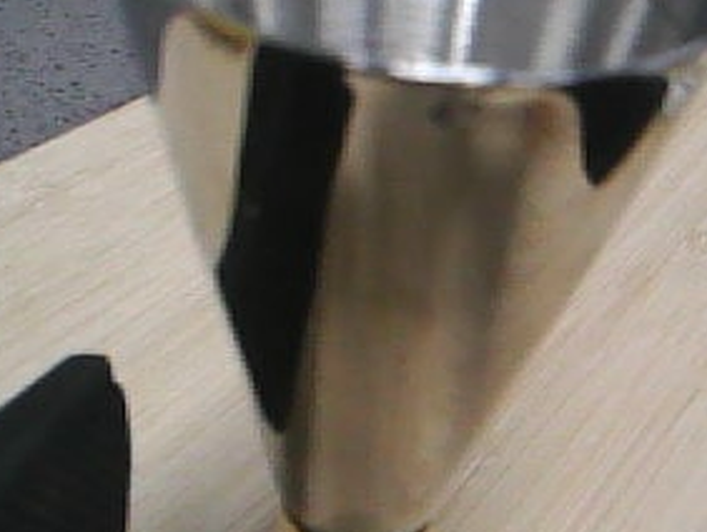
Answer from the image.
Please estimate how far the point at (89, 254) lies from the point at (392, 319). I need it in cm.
16 cm
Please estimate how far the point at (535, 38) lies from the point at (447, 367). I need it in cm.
3 cm
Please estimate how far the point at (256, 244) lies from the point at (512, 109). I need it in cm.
2 cm
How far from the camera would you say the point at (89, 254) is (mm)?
236 mm
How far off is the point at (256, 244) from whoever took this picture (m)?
0.08 m
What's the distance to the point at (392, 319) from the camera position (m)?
0.09 m
